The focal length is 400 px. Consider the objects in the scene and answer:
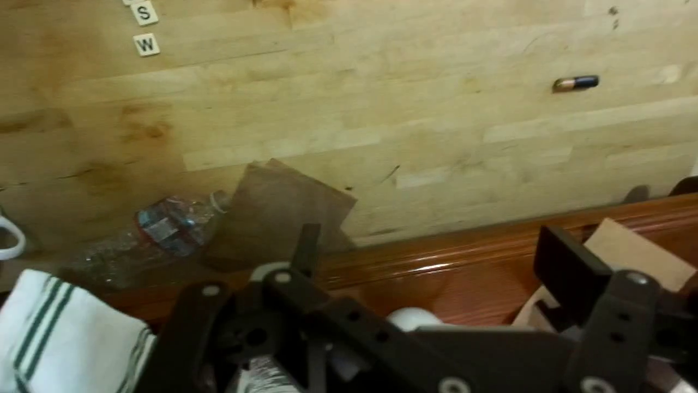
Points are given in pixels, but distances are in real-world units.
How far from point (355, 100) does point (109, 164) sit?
0.944ft

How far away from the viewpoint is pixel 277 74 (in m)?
0.430

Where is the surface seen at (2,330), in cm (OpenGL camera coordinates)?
(-31.3, -11.8, -35.9)

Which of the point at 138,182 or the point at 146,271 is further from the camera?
the point at 146,271

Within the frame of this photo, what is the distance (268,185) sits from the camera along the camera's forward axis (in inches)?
19.48

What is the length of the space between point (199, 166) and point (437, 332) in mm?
431

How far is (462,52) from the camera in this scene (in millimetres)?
450

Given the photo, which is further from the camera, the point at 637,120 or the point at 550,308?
the point at 637,120

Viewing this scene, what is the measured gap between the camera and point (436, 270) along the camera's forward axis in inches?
18.46

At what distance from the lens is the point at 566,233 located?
0.144 m

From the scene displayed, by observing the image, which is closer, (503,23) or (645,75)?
(503,23)

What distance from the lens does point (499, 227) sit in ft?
1.766

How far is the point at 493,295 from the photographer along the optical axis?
0.471m

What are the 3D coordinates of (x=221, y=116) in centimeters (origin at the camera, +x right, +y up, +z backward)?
(-14.5, 9.1, -44.4)

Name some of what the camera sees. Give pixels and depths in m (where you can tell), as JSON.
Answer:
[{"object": "clear bottle", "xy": [171, 226]}, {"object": "letter blocks", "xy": [146, 45], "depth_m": 0.394}, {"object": "battery", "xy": [577, 82], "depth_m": 0.486}]

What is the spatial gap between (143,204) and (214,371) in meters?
0.461

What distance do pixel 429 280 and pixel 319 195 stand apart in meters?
0.172

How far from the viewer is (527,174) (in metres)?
0.554
